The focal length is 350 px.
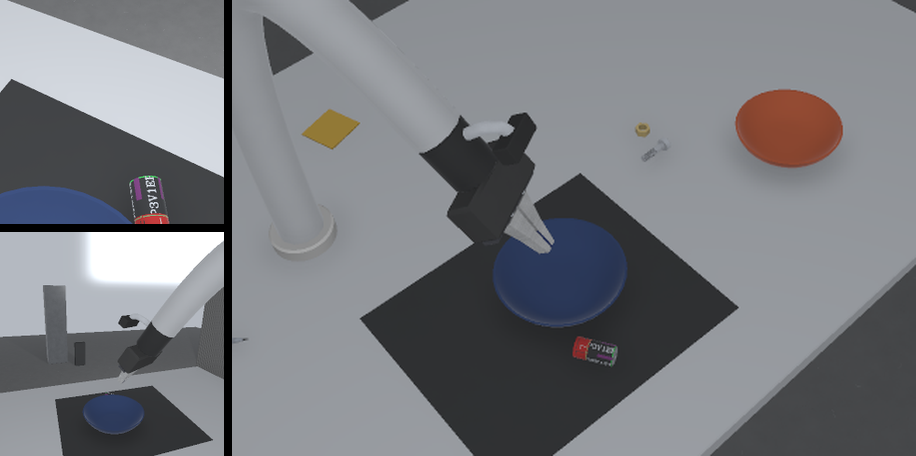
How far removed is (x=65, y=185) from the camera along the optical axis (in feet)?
0.966

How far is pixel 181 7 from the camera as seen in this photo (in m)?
1.643

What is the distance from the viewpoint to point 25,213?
25.2cm

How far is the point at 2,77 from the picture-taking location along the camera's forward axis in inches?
14.12

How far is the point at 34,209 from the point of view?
253 mm

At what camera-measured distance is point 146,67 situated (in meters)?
0.383
